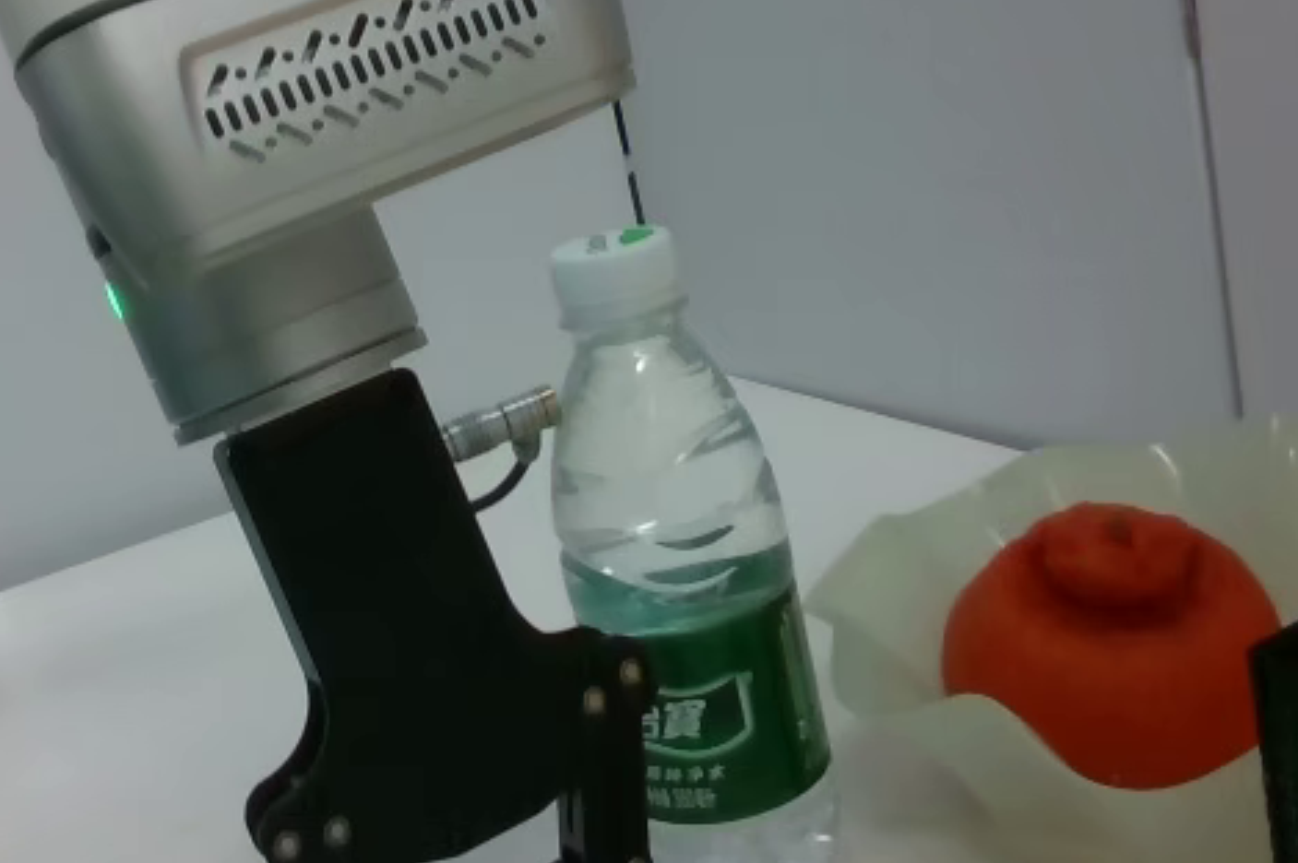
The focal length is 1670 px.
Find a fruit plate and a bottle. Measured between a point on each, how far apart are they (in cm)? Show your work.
Fruit plate: at (911, 590), depth: about 51.2 cm
Bottle: at (676, 590), depth: about 41.9 cm
Offset in the image plane: about 8.3 cm
Depth offset = 51.2 - 41.9 = 9.3 cm
Distance = sqrt(offset in the image plane^2 + depth offset^2) = sqrt(8.3^2 + 9.3^2) = 12.5 cm
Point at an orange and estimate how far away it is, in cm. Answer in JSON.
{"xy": [1105, 632], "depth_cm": 44.6}
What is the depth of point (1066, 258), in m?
0.668
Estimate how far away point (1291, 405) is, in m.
0.590
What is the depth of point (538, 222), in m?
0.948
